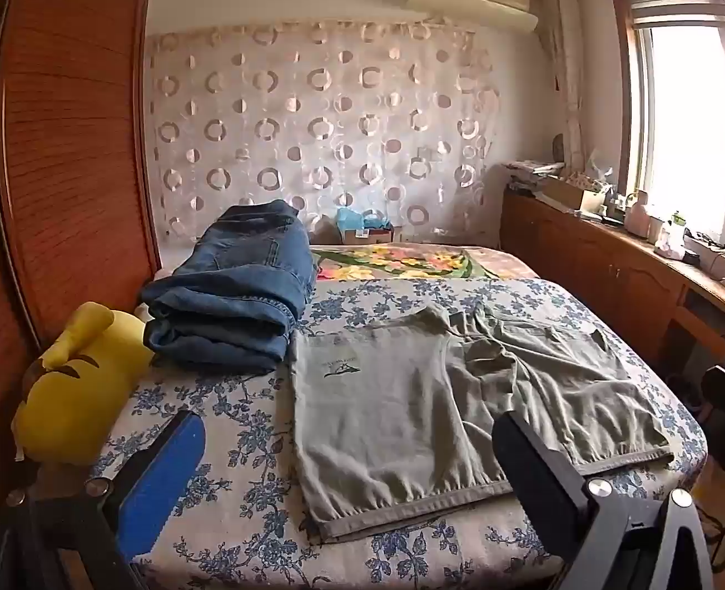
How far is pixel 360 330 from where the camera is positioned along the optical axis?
1.421 feet

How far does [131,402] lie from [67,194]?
0.693m

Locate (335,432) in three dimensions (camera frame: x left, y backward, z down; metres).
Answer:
(0.023, -0.279, 0.118)

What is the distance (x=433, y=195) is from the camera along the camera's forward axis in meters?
2.128

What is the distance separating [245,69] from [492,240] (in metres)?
1.954

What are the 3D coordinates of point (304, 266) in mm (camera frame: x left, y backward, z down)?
(70, -420, -35)

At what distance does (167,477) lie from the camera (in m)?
0.071

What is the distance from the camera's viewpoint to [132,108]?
2.884ft

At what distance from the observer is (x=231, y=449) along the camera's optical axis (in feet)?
0.834

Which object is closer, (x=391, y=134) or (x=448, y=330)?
(x=448, y=330)

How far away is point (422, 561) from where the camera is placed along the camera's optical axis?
0.569 ft

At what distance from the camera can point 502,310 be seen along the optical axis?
49.8 centimetres

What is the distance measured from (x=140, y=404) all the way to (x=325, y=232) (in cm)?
193.0

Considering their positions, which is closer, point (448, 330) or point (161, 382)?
point (161, 382)

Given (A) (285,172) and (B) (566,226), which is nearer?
(B) (566,226)

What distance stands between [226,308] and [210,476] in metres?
0.164

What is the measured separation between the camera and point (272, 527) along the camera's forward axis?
0.635 ft

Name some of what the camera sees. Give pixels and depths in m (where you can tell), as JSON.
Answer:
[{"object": "flowered blanket", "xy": [399, 262], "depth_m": 1.374}, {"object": "low cabinet", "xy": [605, 257], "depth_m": 1.365}, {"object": "wooden wardrobe", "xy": [66, 139]}, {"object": "yellow plush toy", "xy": [77, 379], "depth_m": 0.378}, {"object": "floral bed cover", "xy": [222, 446], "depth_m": 0.256}]
